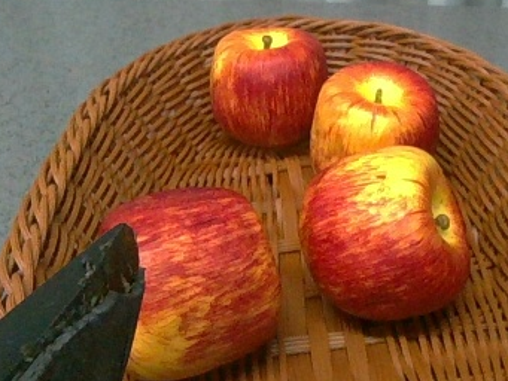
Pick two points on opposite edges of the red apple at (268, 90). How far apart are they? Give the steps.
Real size ≈ 6.9 cm
Edge pixels: (268, 27), (268, 146)
Size in the image = 146 − 27 = 119 px
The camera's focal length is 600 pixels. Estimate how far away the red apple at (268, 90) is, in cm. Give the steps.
Depth = focal length × real size / size in the image = 600 × 6.9 / 119 = 34.8 cm
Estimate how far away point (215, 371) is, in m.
0.233
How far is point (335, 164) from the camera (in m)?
0.246
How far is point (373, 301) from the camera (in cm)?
22.7
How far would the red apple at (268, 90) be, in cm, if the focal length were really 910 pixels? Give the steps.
Depth = focal length × real size / size in the image = 910 × 6.9 / 119 = 52.8 cm
